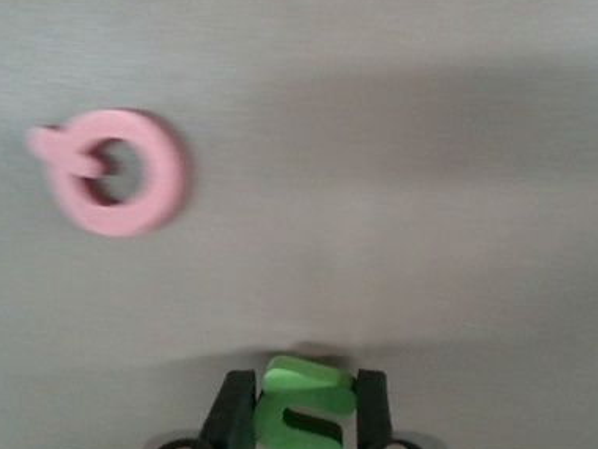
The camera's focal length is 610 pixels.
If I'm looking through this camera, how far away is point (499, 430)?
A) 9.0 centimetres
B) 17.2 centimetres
B
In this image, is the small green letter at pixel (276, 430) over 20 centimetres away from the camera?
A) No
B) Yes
A
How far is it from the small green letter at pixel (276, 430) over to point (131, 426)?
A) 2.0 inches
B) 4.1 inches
A
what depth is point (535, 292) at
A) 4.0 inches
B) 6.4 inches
B
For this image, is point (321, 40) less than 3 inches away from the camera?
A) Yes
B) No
B
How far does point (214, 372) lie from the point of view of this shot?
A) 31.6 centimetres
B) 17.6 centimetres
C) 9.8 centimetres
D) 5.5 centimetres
B
